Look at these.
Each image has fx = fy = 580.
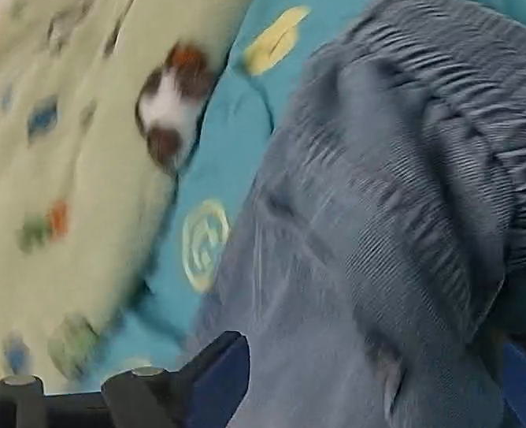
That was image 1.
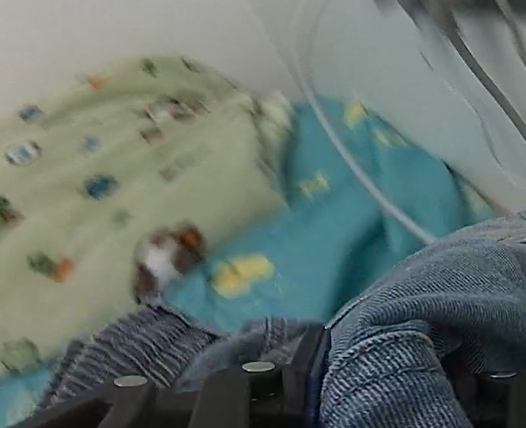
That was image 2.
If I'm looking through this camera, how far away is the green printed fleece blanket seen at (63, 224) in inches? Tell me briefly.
32.2 inches, roughly.
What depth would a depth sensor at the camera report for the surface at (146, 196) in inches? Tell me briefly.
It's about 30.8 inches away.
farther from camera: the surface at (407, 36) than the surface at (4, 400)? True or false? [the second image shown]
false
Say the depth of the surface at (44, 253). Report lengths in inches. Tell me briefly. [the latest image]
Roughly 31.3 inches from the viewpoint.
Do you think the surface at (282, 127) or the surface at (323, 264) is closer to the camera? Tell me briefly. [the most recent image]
Should be the surface at (323, 264).
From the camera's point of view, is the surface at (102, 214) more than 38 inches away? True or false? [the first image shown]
false
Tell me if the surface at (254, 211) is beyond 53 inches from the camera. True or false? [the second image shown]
false
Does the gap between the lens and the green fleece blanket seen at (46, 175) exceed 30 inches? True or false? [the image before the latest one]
false
